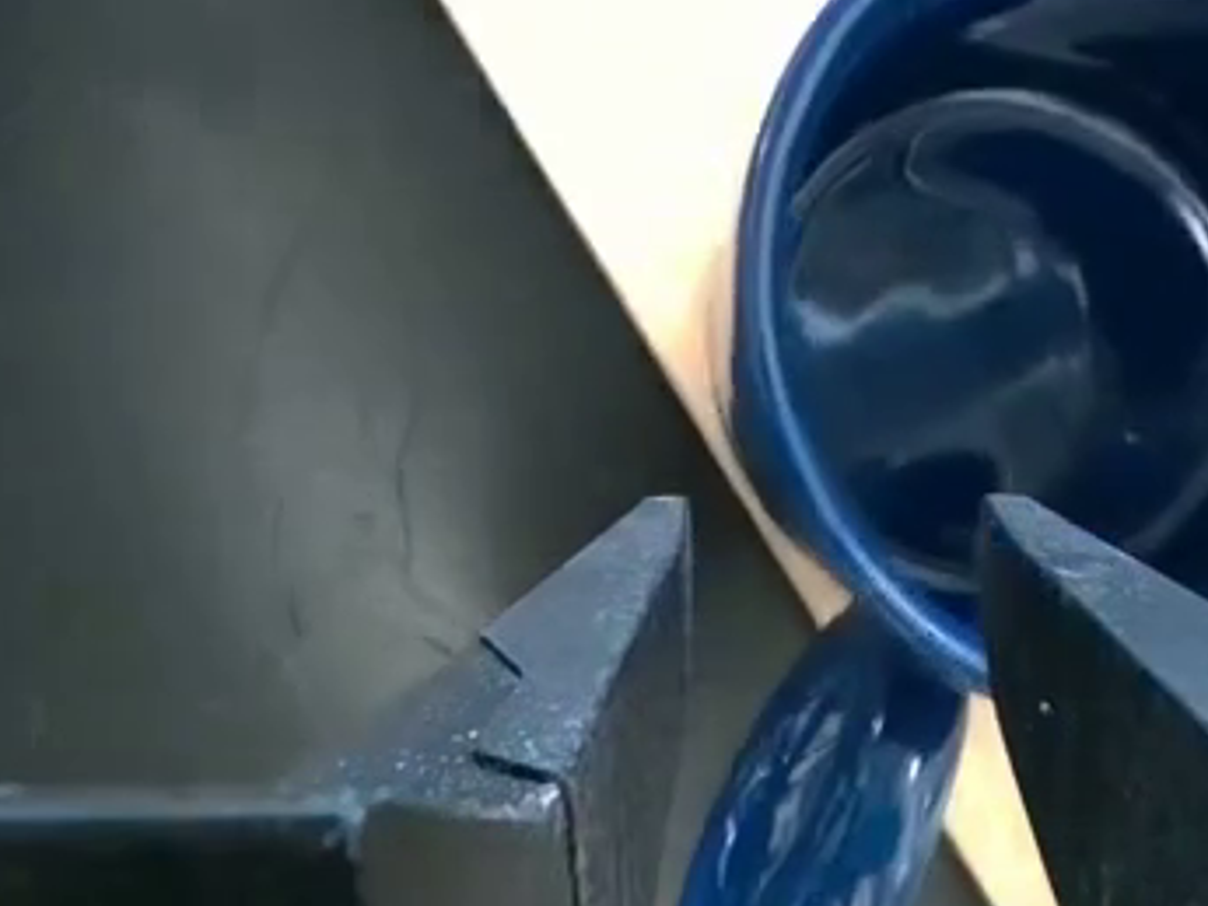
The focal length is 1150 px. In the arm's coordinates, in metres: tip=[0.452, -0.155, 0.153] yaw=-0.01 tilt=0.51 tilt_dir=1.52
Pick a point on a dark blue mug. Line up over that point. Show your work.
Dark blue mug: at (1181, 267)
Going straight down, the gripper lands at: (845, 563)
Gap right in the picture ~ 0.066 m
Gap up in the picture ~ 0.051 m
Picture right, in the arm's axes = (cos(yaw), sin(yaw)) = (cos(-0.01), sin(-0.01)) = (1.000, -0.010)
Picture up, in the arm's axes = (-sin(yaw), cos(yaw)) = (0.010, 1.000)
Move = gap right * picture right + gap up * picture up = 0.066 * (1.000, -0.010) + 0.051 * (0.010, 1.000) = (0.067, 0.050) m
Goal = tip + move = (0.452, -0.155) + (0.067, 0.050) = (0.519, -0.105) m
Length of the move = sqrt(0.067**2 + 0.050**2) = 0.084 m
Already lined up (within 0.02 m)? 0.084 >= 0.02, so no
